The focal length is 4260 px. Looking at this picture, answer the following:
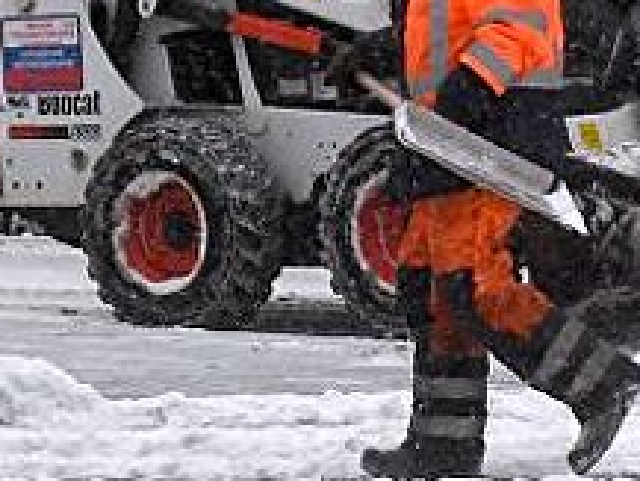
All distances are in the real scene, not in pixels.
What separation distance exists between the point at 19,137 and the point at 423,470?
4.78m

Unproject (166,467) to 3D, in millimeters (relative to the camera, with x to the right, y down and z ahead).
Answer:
(-332, 492, 9243)

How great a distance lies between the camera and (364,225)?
40.9 feet

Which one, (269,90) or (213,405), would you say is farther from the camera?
(269,90)

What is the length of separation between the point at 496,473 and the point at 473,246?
1.63 ft

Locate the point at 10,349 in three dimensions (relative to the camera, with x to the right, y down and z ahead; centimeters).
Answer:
(-90, 32, 1236)

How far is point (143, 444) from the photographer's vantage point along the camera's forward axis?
376 inches

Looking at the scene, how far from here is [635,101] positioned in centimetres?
1308

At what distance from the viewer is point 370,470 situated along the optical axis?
9.16 m

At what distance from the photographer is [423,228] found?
922cm

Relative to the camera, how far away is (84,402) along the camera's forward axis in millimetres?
10169

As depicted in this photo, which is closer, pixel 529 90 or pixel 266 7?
pixel 529 90

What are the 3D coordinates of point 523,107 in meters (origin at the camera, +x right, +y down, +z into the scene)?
(0.44, -0.29, 9.29)

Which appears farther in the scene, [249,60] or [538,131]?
[249,60]

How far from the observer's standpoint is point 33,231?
13.9 metres

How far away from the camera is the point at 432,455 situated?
358 inches

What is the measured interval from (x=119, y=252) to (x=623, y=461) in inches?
160

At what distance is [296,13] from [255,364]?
1.52 meters

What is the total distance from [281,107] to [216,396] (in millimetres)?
2322

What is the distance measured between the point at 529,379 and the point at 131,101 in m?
4.47

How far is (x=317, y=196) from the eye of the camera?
12937mm
